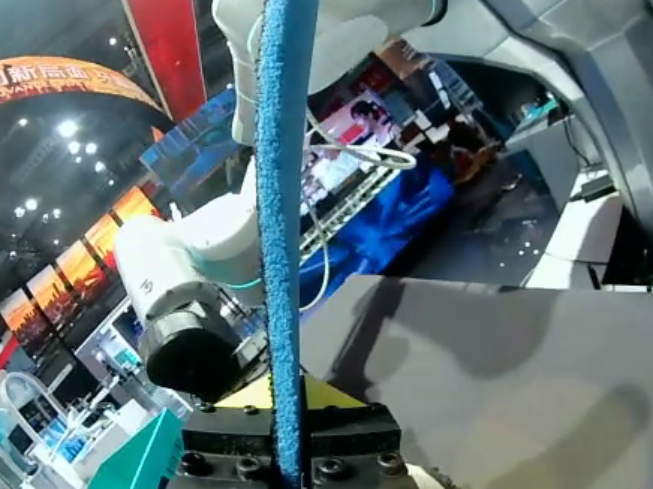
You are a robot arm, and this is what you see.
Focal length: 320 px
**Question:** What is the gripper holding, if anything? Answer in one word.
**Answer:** Strip

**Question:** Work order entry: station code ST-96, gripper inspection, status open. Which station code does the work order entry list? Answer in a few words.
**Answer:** ST-96

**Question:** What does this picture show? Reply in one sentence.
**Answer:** A black gripper holds a long, thin blue piece upright in front of a white robot arm, with a grey surface and a brightly lit exhibition hall behind.

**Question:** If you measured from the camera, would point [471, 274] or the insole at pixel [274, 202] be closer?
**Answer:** the insole at pixel [274, 202]

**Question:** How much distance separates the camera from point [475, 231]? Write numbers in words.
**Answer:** eight feet

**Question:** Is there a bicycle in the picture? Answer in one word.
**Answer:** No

